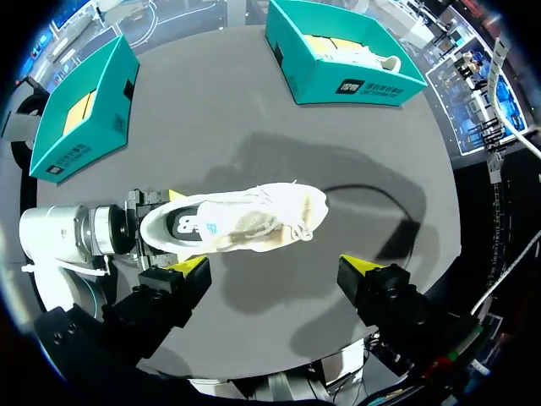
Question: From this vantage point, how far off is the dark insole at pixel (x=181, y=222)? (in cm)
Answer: About 25.7 cm.

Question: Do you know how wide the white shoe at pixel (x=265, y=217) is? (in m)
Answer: Somewhere near 0.079 m.

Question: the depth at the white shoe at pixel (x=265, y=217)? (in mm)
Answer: Close to 243 mm.

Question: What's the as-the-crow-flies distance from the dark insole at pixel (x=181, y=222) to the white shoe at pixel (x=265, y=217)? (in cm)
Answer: Close to 13.8 cm.

